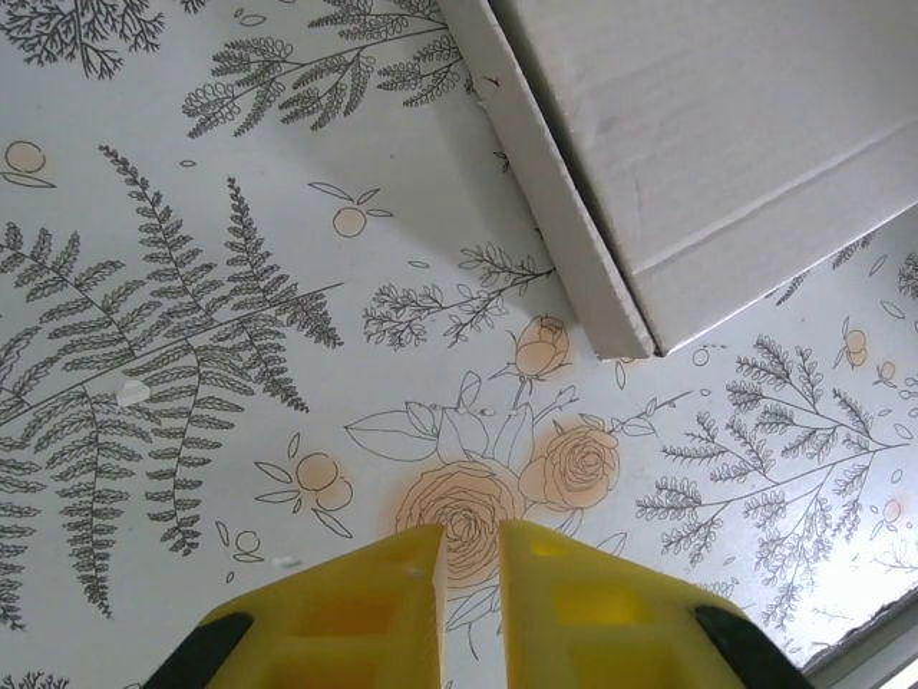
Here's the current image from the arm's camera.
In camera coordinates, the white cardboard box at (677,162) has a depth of 0.139 m.
